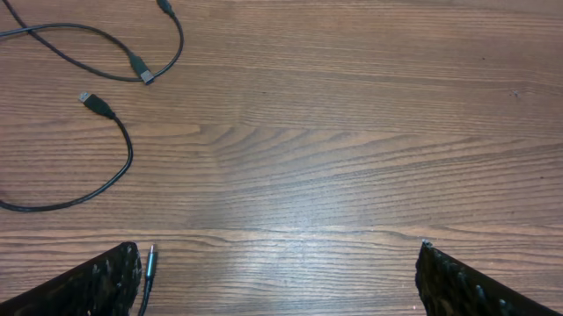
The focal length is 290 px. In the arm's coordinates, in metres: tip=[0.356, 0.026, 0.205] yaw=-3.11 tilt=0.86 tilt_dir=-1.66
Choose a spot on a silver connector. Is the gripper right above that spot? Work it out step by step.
Silver connector: at (84, 95)
Where the gripper would land: (252, 272)
Gap right in the picture ≈ -0.204 m
Gap up in the picture ≈ 0.190 m
Picture right, in the arm's axes = (cos(yaw), sin(yaw)) = (cos(-3.11), sin(-3.11)) = (-1.000, -0.032)
Picture up, in the arm's axes = (-sin(yaw), cos(yaw)) = (0.032, -1.000)
Move = gap right · picture right + gap up · picture up = -0.204 · (-1.000, -0.032) + 0.190 · (0.032, -1.000) = (0.210, -0.183) m
Goal = tip + move = (0.356, 0.026) + (0.210, -0.183) = (0.566, -0.157) m
Distance to move = √(0.210² + (-0.183)²) = 0.279 m
Lined up (within 0.02 m)? 0.279 ≥ 0.02, so no
